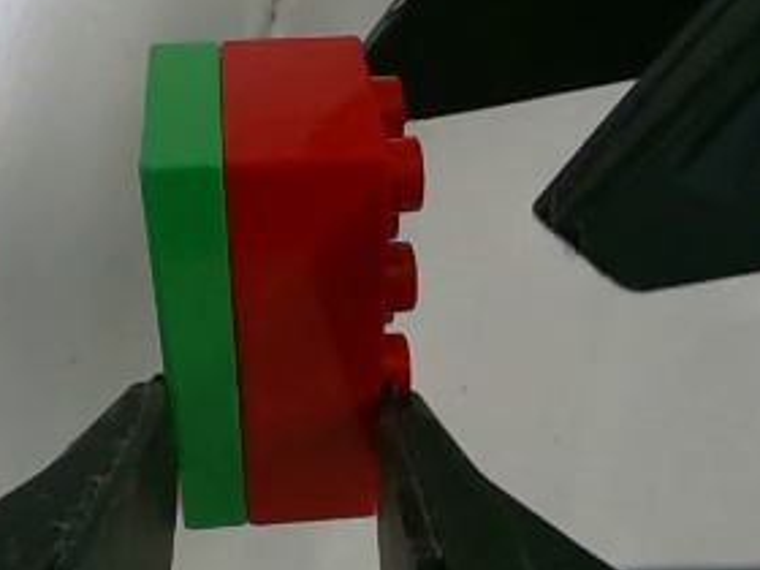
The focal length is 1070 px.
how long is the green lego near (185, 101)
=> I'd say 0.068 m.
